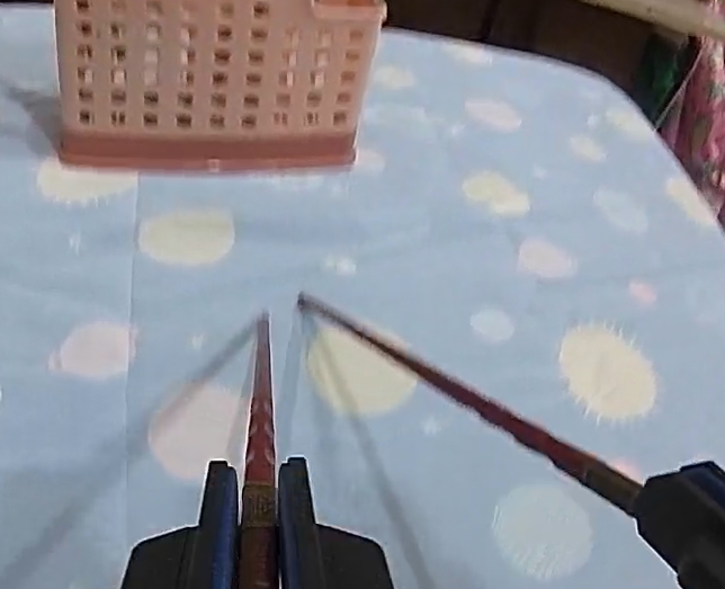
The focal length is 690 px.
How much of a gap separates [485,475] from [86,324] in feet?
0.645

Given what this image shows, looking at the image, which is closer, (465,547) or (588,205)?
(465,547)

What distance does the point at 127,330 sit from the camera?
12.18 inches

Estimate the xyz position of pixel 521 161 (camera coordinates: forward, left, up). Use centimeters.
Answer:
(48.6, -11.7, 9.5)

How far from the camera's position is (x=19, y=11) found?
51.7 cm

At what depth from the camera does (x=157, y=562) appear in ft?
0.295

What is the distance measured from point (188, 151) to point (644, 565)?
13.10 inches

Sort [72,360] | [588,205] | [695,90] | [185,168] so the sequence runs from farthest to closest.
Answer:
1. [695,90]
2. [588,205]
3. [185,168]
4. [72,360]

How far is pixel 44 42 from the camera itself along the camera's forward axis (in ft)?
1.577

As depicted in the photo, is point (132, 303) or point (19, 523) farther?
point (132, 303)

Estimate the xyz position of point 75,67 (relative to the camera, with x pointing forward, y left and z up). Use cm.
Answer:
(34.3, 15.4, 12.7)

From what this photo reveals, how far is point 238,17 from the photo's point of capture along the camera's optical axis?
1.119ft

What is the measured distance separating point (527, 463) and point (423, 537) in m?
0.066

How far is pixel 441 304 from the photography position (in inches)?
14.45

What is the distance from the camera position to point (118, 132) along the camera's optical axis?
14.81 inches

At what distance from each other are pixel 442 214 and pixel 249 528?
326 mm

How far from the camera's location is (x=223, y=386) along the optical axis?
0.301 metres

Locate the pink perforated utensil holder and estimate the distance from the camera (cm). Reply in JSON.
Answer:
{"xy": [211, 63], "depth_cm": 35.7}
